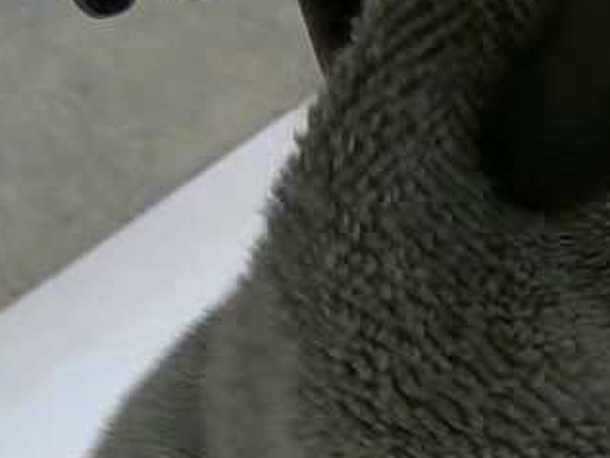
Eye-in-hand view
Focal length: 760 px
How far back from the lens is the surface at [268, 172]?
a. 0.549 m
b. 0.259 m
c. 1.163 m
a
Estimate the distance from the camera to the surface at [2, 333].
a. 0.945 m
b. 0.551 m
b
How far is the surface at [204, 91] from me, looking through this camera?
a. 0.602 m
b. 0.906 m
a
